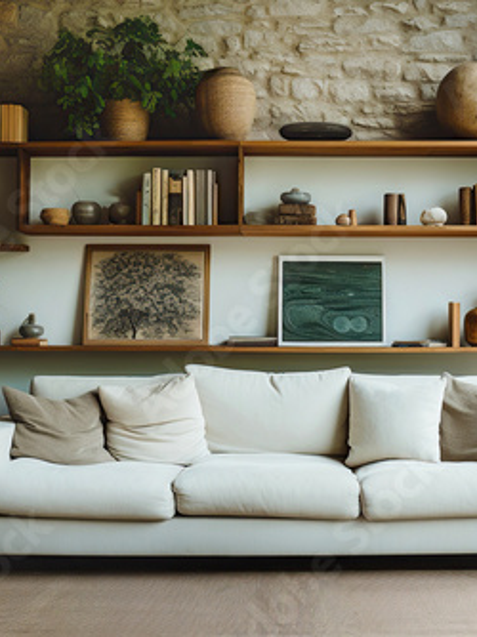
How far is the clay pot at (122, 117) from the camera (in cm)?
391.4
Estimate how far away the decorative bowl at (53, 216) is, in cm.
395.1
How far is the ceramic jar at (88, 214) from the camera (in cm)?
395.7
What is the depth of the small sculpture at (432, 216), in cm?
391.2
